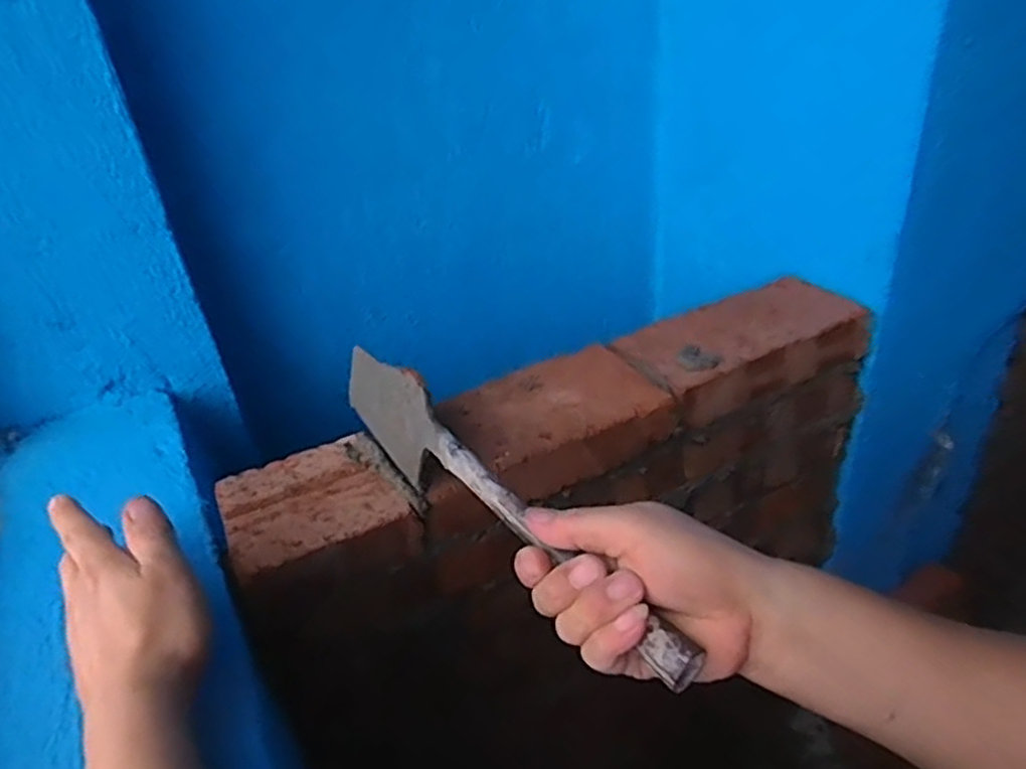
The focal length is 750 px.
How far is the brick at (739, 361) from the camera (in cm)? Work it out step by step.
Endpoints: (656, 385), (855, 301)
Physical size ~ 20.0 cm
Size in the image = sqrt((855 - 656)**2 + (385 - 301)**2) = 216 px
Distance from the camera = focal length * physical size / size in the image = 750 * 20.0 / 216 = 69.4 cm
